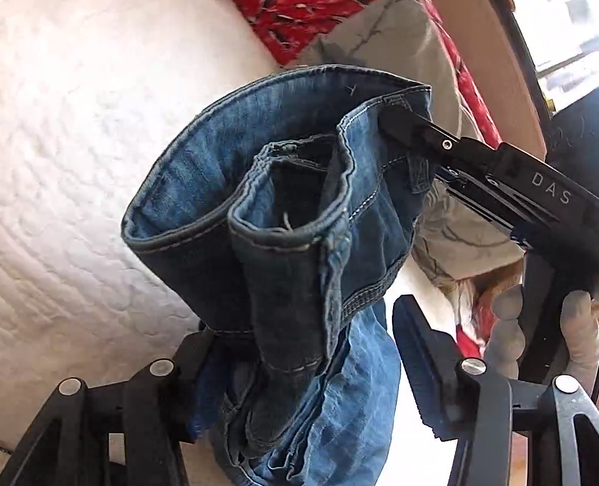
- point (202,21) z-depth (cm): 31.6
- point (444,298) z-depth (cm): 80.7
- point (96,14) z-depth (cm): 18.2
- point (143,60) z-depth (cm): 22.0
- point (185,62) z-depth (cm): 26.7
- point (122,60) z-depth (cm): 19.9
- line length point (202,21) to point (122,60) (cm): 16.9
